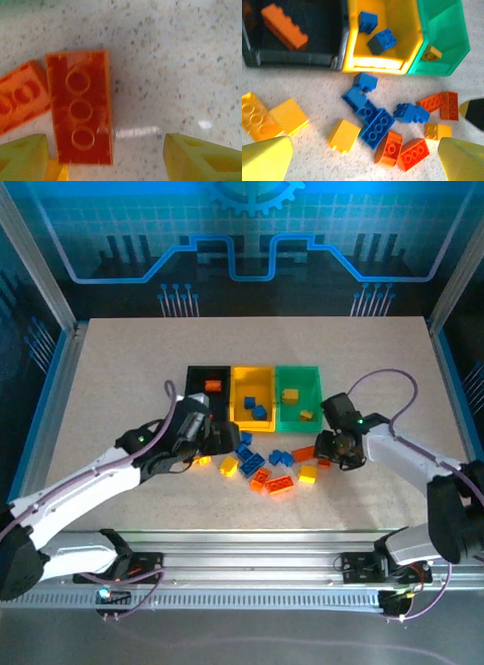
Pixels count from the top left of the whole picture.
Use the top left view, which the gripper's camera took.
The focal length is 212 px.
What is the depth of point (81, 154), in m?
0.118
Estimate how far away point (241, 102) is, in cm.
12.4
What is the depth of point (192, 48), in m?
0.122
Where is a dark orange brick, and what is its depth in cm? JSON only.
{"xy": [80, 108], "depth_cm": 11.4}
